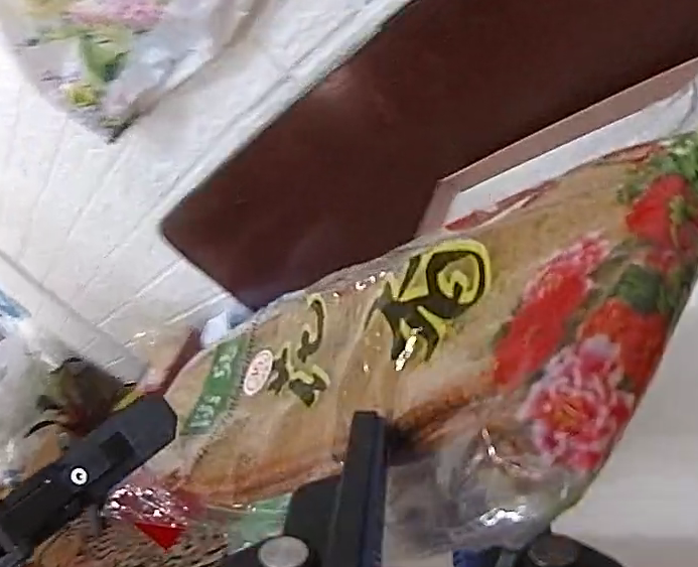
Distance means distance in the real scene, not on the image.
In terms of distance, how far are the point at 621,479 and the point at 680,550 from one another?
0.056 m

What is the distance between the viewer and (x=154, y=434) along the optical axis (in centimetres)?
19.2

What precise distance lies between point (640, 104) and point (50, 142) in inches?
26.20

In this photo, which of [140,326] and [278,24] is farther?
[140,326]

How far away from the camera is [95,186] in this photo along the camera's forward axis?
2.415 feet

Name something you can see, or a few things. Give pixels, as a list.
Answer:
- insole packet (489, 331)

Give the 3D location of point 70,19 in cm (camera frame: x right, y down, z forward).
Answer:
(-22.3, -20.4, 41.9)

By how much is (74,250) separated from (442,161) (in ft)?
2.411

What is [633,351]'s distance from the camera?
0.248ft

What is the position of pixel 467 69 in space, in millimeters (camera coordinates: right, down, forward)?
(68, -125, 342)

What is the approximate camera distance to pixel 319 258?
1.965ft

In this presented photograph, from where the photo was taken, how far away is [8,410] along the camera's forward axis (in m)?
1.396

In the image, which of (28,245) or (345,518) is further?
(28,245)

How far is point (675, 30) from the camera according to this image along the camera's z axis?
0.255m

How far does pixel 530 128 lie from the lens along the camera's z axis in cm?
35.5

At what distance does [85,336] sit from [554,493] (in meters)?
1.408

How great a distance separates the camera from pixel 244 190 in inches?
22.13

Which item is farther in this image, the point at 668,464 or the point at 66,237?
the point at 66,237
